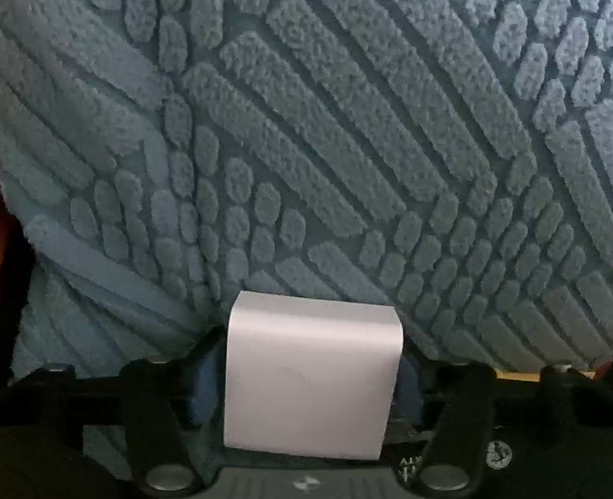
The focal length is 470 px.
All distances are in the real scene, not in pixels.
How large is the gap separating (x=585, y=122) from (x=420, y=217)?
44mm

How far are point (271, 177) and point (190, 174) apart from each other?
2.0 centimetres

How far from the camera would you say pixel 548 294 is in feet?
0.38

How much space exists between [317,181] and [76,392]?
7.1 cm

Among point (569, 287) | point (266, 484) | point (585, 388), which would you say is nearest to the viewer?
point (266, 484)

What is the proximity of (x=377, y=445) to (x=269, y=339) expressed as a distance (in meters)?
0.04

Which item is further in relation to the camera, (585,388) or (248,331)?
(248,331)

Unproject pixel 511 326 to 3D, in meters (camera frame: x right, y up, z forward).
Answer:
(0.060, -0.023, 0.126)

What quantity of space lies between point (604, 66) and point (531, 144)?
2.4 cm

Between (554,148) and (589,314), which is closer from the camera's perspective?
(554,148)

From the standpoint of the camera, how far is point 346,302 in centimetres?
12.8

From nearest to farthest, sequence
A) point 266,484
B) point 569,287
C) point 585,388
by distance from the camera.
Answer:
point 266,484
point 585,388
point 569,287

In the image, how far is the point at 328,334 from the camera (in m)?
0.12

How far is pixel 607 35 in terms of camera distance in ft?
0.23

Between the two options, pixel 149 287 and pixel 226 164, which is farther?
pixel 149 287

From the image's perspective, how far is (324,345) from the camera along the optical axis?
0.12 metres

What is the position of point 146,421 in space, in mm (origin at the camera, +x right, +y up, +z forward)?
(-29, -32, 78)

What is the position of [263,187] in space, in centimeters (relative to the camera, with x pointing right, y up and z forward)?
(-1.0, 1.4, 10.6)

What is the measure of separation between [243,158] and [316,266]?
0.04 metres

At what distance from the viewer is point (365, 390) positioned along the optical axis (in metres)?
0.12

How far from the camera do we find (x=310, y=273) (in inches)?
4.80

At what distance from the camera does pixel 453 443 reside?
7.1cm

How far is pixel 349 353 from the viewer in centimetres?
11.8
